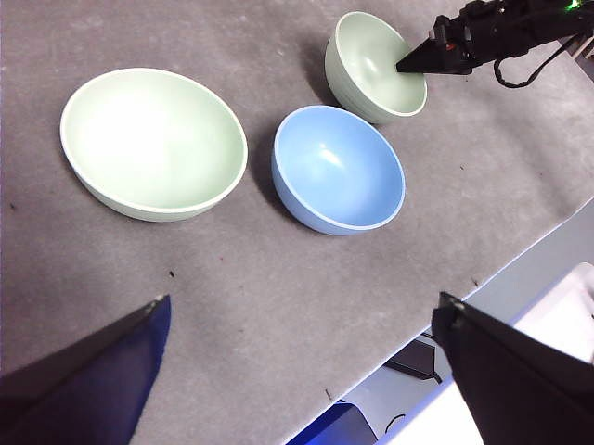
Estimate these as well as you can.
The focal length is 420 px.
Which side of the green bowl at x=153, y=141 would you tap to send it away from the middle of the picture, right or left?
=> right
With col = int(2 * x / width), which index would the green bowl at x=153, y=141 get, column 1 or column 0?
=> column 0
